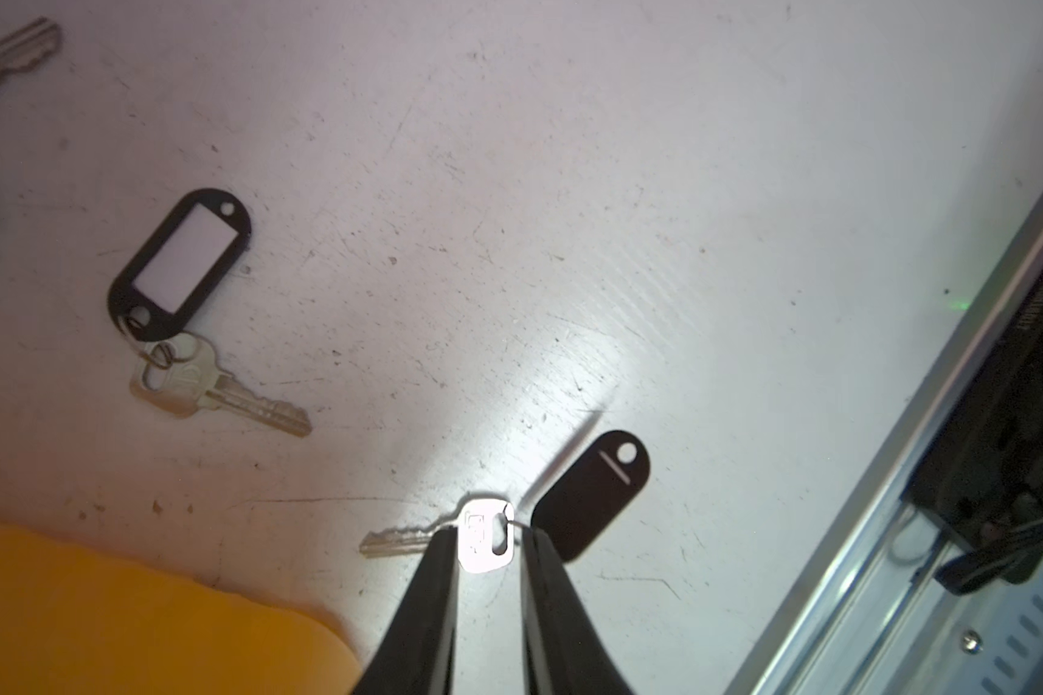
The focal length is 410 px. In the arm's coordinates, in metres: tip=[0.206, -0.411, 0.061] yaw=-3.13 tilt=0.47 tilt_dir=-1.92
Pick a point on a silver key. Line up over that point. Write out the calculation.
Silver key: at (485, 534)
Spot straight below the gripper: (462, 473)
Offset right in the image: about 0.009 m
Offset up in the image: about -0.021 m
Image right, in the arm's axes = (cos(yaw), sin(yaw)) = (cos(-3.13), sin(-3.13)) = (-1.000, -0.012)
Image up, in the arm's axes = (-sin(yaw), cos(yaw)) = (0.012, -1.000)
Move = offset right * image right + offset up * image up = 0.009 * (-1.000, -0.012) + (-0.021) * (0.012, -1.000) = (-0.009, 0.021) m
New position = tip + move = (0.206, -0.411) + (-0.009, 0.021) = (0.197, -0.390) m
Length of the move = sqrt((-0.009)^2 + 0.021^2) = 0.023 m
Lined up before moving (within 0.02 m)? 0.023 >= 0.02, so no
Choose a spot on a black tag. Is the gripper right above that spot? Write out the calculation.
Black tag: at (592, 493)
Spot straight below the gripper: (462, 473)
Offset right in the image: about 0.049 m
Offset up in the image: about -0.011 m
Image right, in the arm's axes = (cos(yaw), sin(yaw)) = (cos(-3.13), sin(-3.13)) = (-1.000, -0.012)
Image up, in the arm's axes = (-sin(yaw), cos(yaw)) = (0.012, -1.000)
Move = offset right * image right + offset up * image up = 0.049 * (-1.000, -0.012) + (-0.011) * (0.012, -1.000) = (-0.049, 0.010) m
New position = tip + move = (0.206, -0.411) + (-0.049, 0.010) = (0.157, -0.401) m
Length of the move = sqrt((-0.049)^2 + 0.010^2) = 0.050 m
Lined up (within 0.02 m)? 0.050 >= 0.02, so no
